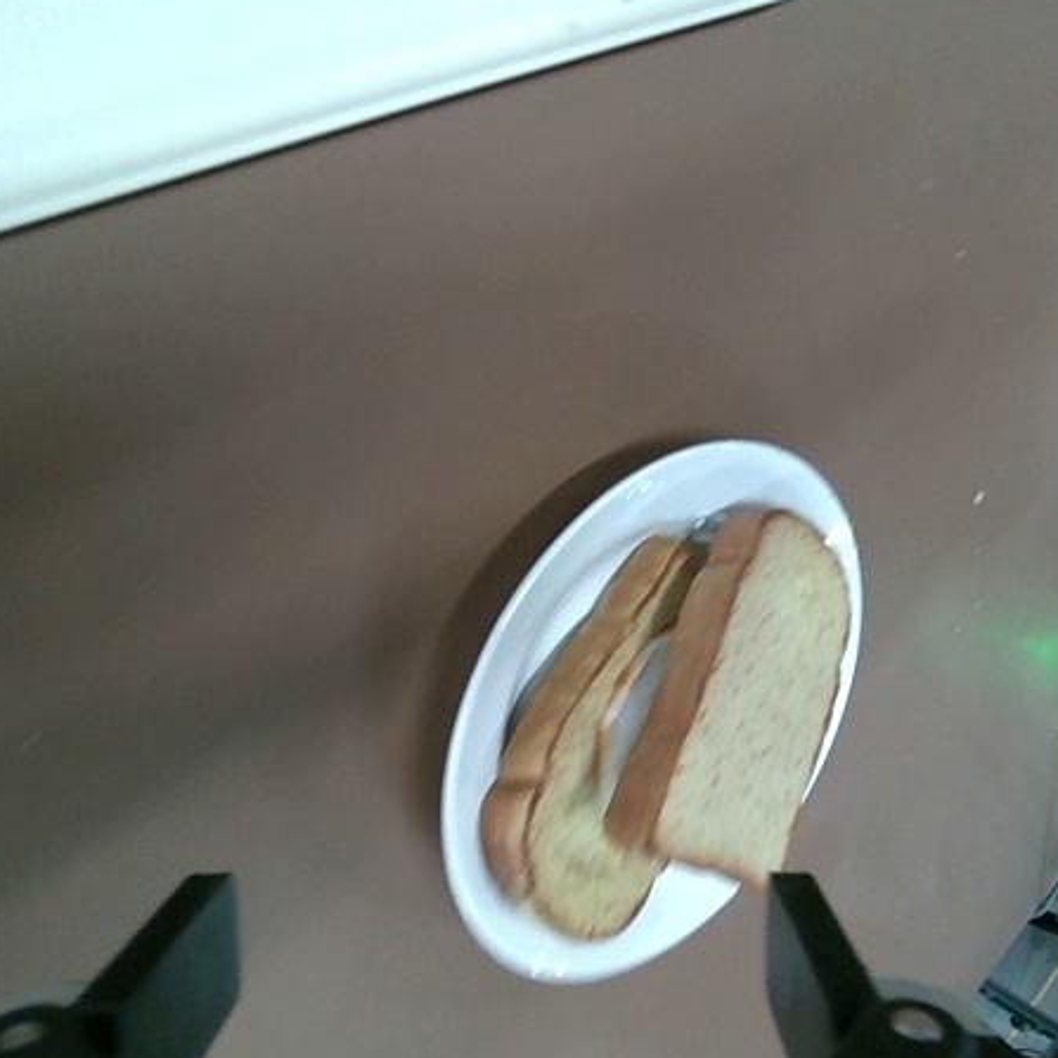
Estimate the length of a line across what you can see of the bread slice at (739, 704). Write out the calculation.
Real size ≈ 13.5 cm
Opposite edges: (687, 863), (801, 519)
Size in pixels = √((801 - 687)² + (863 - 519)²) = 362 px
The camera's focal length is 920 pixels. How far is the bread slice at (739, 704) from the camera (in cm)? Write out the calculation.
Depth = focal length × real size / size in pixels = 920 × 13.5 / 362 = 34.3 cm
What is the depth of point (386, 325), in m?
0.271
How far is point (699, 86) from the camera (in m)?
0.322
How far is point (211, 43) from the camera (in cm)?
22.1
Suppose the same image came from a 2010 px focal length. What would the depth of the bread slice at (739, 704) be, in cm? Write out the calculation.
Depth = focal length × real size / size in pixels = 2010 × 13.5 / 362 = 75.0 cm
